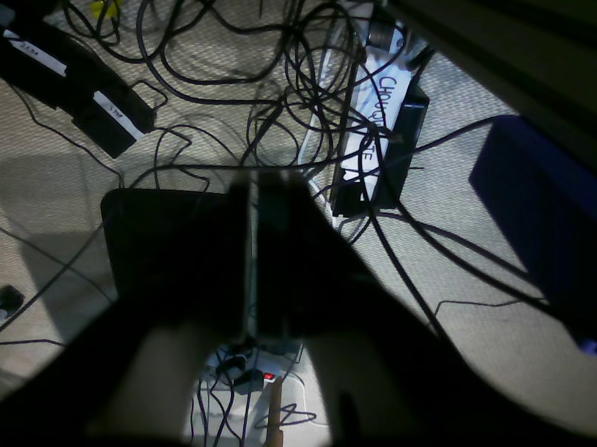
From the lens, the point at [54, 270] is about 930 millimetres away.
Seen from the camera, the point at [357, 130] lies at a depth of 647 millimetres.
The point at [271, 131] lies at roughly 713 millimetres from the camera.
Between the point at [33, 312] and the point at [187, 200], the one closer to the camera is the point at [187, 200].
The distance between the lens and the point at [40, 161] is 771 millimetres.
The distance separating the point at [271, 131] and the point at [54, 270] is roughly 653 millimetres.
